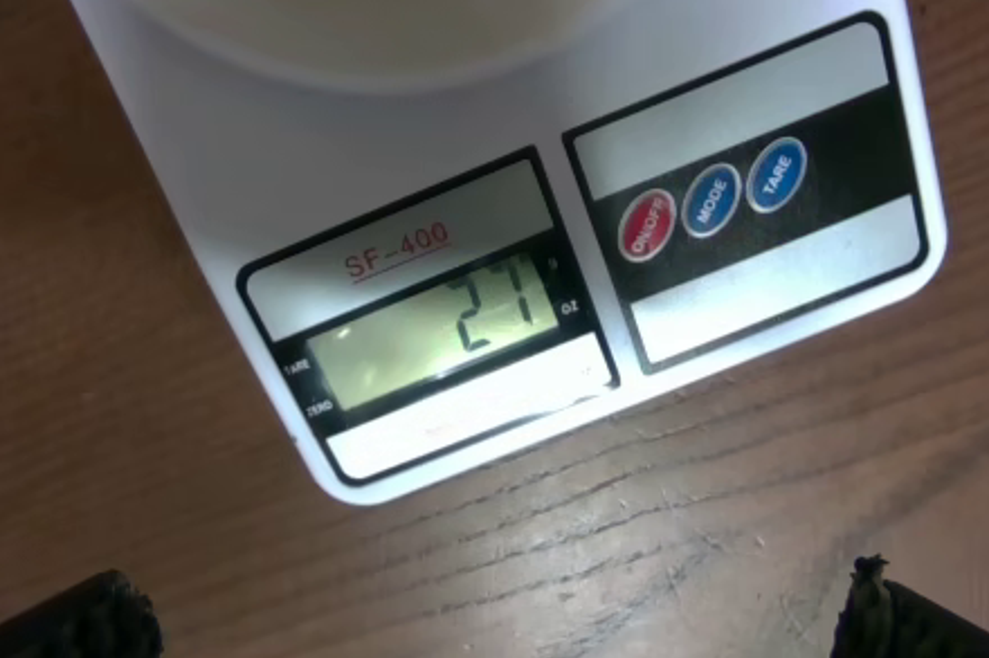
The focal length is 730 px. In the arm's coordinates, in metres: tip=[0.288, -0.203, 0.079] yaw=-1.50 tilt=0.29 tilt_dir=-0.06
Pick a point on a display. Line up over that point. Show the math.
Display: at (486, 311)
Where the gripper would land: (484, 460)
Offset right in the picture ~ -0.001 m
Offset up in the picture ~ 0.034 m
Picture right, in the arm's axes = (cos(yaw), sin(yaw)) = (cos(-1.50), sin(-1.50)) = (0.071, -0.997)
Picture up, in the arm's axes = (-sin(yaw), cos(yaw)) = (0.997, 0.071)
Move = offset right * picture right + offset up * picture up = -0.001 * (0.071, -0.997) + 0.034 * (0.997, 0.071) = (0.034, 0.003) m
Target = tip + move = (0.288, -0.203) + (0.034, 0.003) = (0.322, -0.200) m
Distance to move = sqrt(0.034**2 + 0.003**2) = 0.034 m
Lined up before moving (within 0.02 m)? 0.034 >= 0.02, so no
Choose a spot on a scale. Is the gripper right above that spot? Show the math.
Scale: at (518, 239)
Where the gripper would land: (484, 460)
Offset right in the picture ~ 0.007 m
Offset up in the picture ~ 0.050 m
Picture right, in the arm's axes = (cos(yaw), sin(yaw)) = (cos(-1.50), sin(-1.50)) = (0.071, -0.997)
Picture up, in the arm's axes = (-sin(yaw), cos(yaw)) = (0.997, 0.071)
Move = offset right * picture right + offset up * picture up = 0.007 * (0.071, -0.997) + 0.050 * (0.997, 0.071) = (0.050, -0.003) m
Target = tip + move = (0.288, -0.203) + (0.050, -0.003) = (0.338, -0.206) m
Distance to move = sqrt(0.050**2 + (-0.003)**2) = 0.050 m
Lined up (within 0.02 m)? 0.050 >= 0.02, so no
